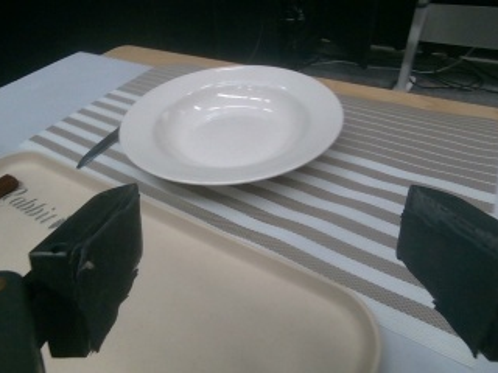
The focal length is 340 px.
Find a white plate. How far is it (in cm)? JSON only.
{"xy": [231, 125], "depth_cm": 36.4}
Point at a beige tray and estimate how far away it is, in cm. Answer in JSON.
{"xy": [226, 311], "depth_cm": 21.2}
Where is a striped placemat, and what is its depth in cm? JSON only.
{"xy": [318, 213], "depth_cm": 26.8}
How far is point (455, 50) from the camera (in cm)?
179.4
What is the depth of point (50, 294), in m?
0.062
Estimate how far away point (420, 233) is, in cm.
8.2
